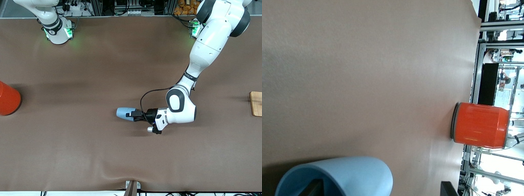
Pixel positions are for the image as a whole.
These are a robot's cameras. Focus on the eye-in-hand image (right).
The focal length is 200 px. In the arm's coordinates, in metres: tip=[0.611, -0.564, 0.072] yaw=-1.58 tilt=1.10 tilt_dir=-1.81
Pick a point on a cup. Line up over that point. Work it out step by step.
Cup: at (357, 189)
Where the gripper would land: (370, 187)
Offset right in the image ≈ -0.014 m
Offset up in the image ≈ 0.008 m
Image right, in the arm's axes = (cos(yaw), sin(yaw)) = (cos(-1.58), sin(-1.58)) = (-0.009, -1.000)
Image up, in the arm's axes = (-sin(yaw), cos(yaw)) = (1.000, -0.009)
Move = offset right × image right + offset up × image up = -0.014 × (-0.009, -1.000) + 0.008 × (1.000, -0.009) = (0.008, 0.014) m
Goal = tip + move = (0.611, -0.564) + (0.008, 0.014) = (0.619, -0.550) m
Distance to move = √(0.008² + 0.014²) = 0.016 m
Already lined up (within 0.02 m)? 0.016 < 0.02, so yes
